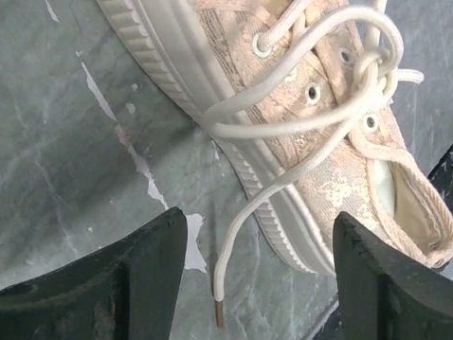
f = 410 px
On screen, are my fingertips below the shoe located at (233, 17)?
yes
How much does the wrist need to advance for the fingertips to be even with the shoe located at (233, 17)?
~46 mm
